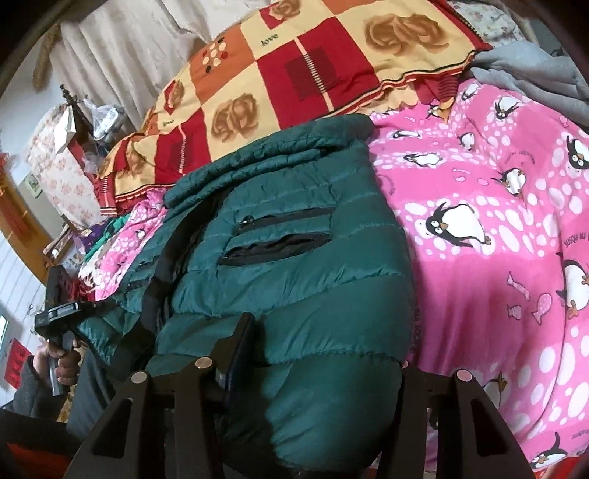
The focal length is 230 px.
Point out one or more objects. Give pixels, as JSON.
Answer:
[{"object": "quilt", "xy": [496, 240]}]

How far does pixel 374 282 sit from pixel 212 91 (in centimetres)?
79.7

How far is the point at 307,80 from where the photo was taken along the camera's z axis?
42.7cm

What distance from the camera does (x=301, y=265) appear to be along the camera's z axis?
0.141 meters

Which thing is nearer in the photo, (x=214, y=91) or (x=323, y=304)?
(x=323, y=304)

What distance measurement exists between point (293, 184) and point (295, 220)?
73 mm

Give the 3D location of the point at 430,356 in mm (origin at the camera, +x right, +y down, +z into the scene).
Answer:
(77, 55, 107)

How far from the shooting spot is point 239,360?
0.080 m

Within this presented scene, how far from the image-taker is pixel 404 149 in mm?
273

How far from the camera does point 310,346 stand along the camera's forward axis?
9.0cm

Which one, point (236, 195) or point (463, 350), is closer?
point (463, 350)

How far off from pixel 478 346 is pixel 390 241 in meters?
0.084

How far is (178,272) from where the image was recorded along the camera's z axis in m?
0.236

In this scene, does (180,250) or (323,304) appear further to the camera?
(180,250)

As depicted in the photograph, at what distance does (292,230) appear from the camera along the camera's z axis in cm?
18.3

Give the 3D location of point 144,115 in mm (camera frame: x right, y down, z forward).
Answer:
(-887, -848, 886)

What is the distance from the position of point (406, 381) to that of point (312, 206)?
163mm

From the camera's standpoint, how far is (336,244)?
0.459 ft
